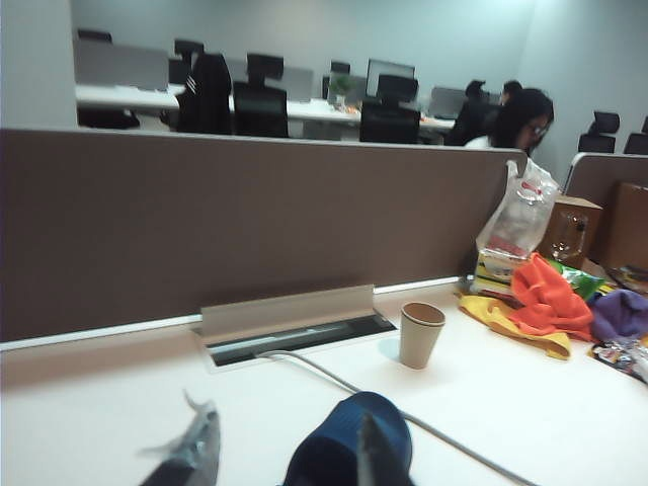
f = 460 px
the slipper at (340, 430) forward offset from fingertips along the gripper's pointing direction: 27.7 centimetres.
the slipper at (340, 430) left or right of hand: Right.
